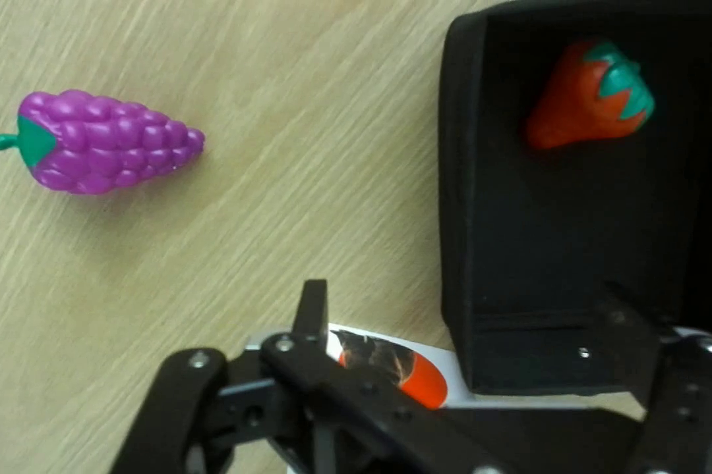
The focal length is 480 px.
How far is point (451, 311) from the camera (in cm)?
24.7
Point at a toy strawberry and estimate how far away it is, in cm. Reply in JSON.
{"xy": [596, 104], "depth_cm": 19.3}
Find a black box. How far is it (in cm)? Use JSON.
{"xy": [651, 211], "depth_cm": 25.5}
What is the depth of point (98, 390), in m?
0.295
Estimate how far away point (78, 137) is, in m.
0.204
